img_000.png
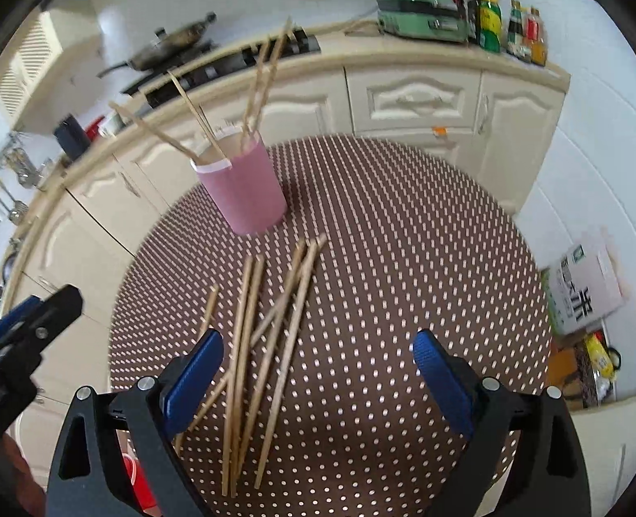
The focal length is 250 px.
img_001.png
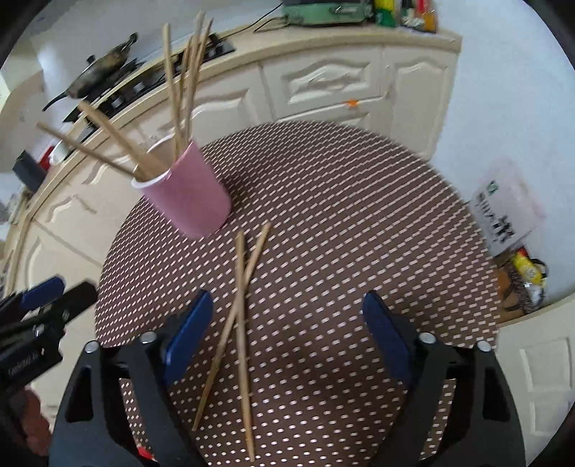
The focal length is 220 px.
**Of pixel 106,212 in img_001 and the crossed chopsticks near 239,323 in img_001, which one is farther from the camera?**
pixel 106,212 in img_001

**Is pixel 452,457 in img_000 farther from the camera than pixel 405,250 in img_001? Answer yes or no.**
No.

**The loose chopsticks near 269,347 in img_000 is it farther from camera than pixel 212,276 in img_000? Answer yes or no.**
No.

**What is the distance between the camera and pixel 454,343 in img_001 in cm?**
15.2

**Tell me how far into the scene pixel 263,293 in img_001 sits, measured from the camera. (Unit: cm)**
22.0

